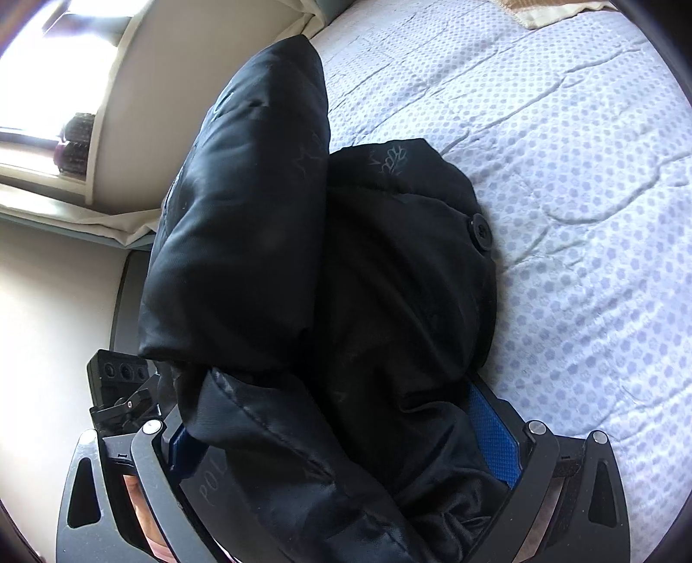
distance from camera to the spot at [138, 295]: 105 centimeters.
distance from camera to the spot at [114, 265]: 100 centimeters.
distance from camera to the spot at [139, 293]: 105 centimeters.
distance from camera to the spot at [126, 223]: 84 centimeters.
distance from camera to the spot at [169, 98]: 55 centimeters.
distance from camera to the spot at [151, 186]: 83 centimeters.
